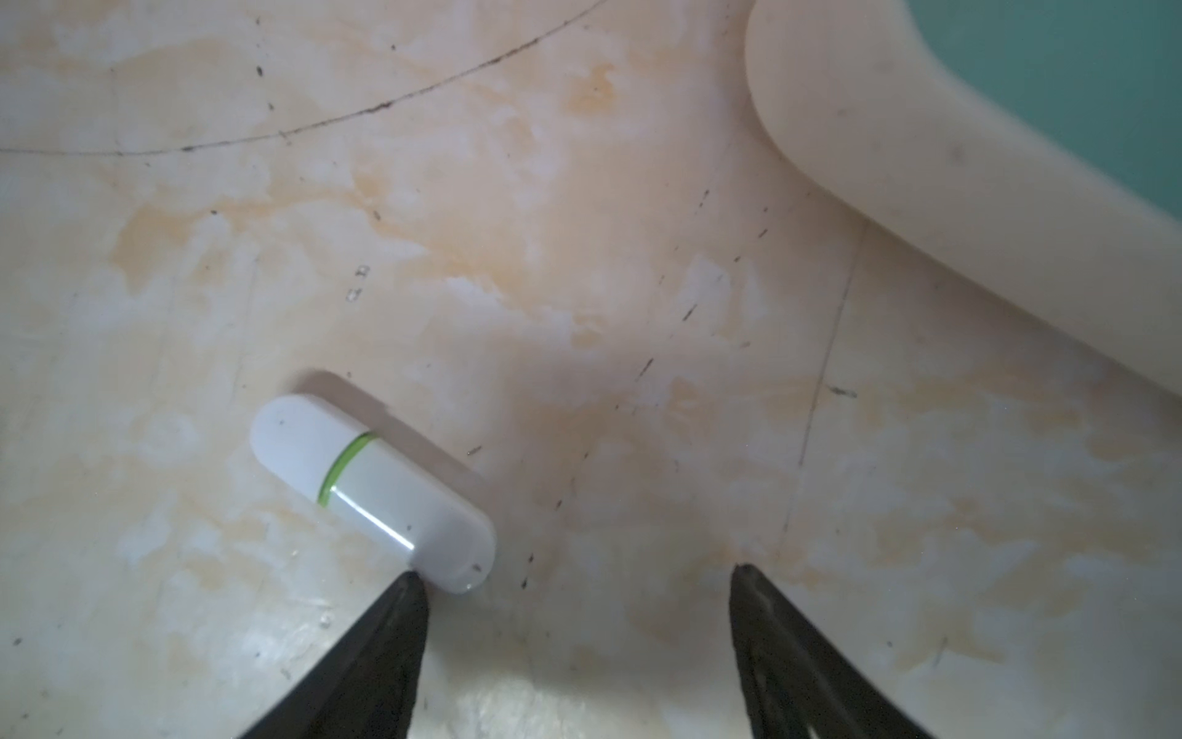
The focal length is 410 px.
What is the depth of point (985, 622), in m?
0.102
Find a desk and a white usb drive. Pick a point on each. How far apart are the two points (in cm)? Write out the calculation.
Desk: at (576, 256), depth ≈ 10.3 cm
White usb drive: at (372, 492), depth ≈ 9.3 cm
Difference in the image plane ≈ 6.9 cm
Depth difference = 10.3 - 9.3 = 1.0 cm
Straight-line distance = √(difference in the image plane² + depth difference²) = √(6.9² + 1.0²) = 7.0 cm
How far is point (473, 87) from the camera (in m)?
0.104
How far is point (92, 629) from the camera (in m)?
0.094
